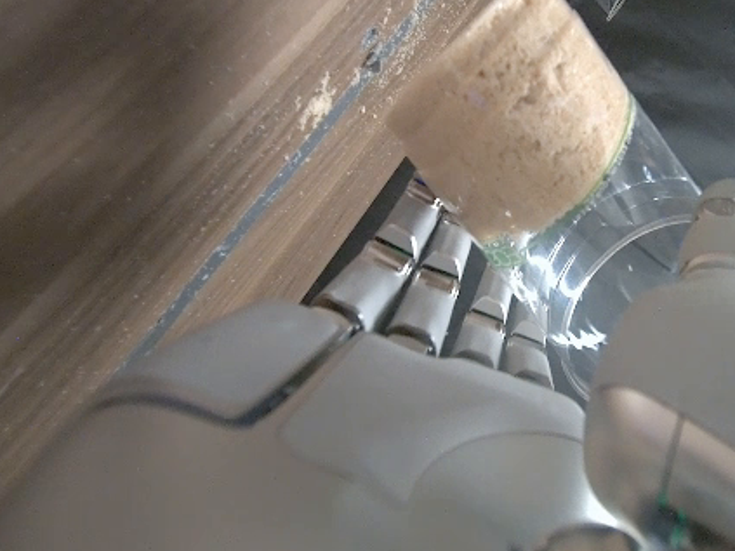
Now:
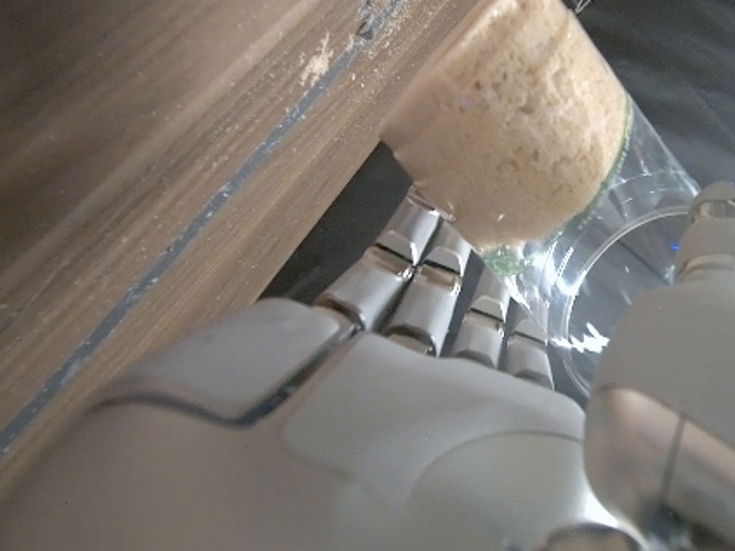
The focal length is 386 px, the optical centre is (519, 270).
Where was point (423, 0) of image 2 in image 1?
[438, 19]
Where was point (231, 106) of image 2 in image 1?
[215, 168]
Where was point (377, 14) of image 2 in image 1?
[386, 42]
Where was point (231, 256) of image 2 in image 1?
[240, 306]
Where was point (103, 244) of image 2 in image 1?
[69, 339]
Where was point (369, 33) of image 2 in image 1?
[377, 64]
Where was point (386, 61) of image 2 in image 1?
[400, 87]
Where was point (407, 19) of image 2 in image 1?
[421, 42]
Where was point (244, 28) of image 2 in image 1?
[217, 85]
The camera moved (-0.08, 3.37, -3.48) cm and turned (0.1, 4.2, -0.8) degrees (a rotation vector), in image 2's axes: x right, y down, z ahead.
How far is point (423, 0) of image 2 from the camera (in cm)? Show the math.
Match in image 1: (438, 19)
Lens distortion: small, but non-square pixels can throw off triangulation
Depth by eye ~ 36.9 cm
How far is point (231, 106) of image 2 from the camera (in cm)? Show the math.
Match in image 1: (215, 168)
Lens distortion: small, but non-square pixels can throw off triangulation
Depth by eye ~ 19.8 cm
